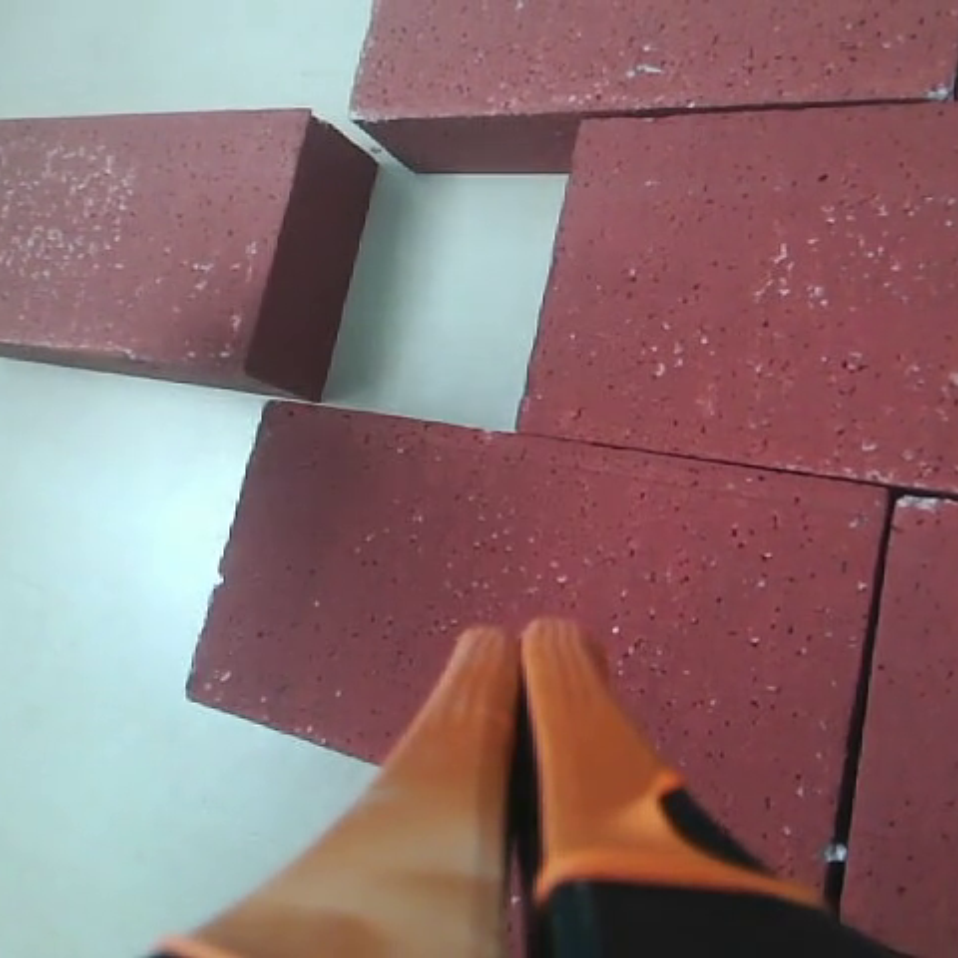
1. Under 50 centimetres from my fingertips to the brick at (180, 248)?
yep
